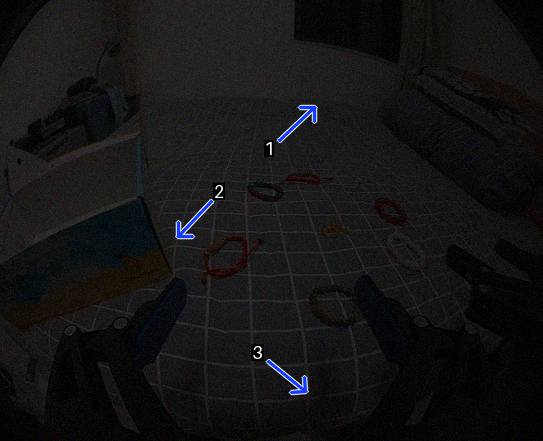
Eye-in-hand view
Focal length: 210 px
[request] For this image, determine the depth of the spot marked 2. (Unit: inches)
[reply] 10.6 inches
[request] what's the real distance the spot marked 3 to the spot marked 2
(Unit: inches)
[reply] 9.6 inches
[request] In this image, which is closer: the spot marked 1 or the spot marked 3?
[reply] the spot marked 3
